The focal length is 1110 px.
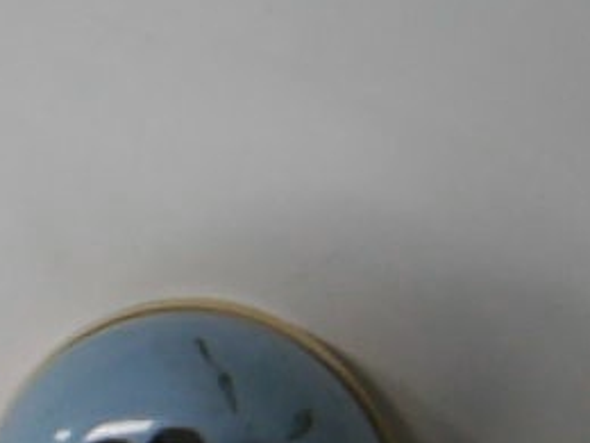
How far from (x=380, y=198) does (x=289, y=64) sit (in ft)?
0.085

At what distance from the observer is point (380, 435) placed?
172mm

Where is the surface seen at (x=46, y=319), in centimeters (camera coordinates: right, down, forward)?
(-4.0, 1.6, 17.8)

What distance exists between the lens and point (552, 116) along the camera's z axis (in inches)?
7.17

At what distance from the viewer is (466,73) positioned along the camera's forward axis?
182 mm

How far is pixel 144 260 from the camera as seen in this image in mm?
179

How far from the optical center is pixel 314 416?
14.7cm

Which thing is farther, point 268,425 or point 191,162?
point 191,162

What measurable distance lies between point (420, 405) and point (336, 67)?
0.180 ft

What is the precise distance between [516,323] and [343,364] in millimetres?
27

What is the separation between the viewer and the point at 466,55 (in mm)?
183

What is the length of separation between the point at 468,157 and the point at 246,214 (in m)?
0.036

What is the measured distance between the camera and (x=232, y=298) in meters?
0.178

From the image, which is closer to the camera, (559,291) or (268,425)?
(268,425)

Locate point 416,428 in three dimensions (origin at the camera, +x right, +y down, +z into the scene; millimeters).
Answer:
(18, 32, 177)

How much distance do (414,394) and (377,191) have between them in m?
0.032

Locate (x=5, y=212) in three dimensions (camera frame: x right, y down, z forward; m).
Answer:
(-0.047, -0.001, 0.179)

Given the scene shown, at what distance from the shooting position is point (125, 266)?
0.585ft

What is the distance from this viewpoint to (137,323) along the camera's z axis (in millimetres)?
151
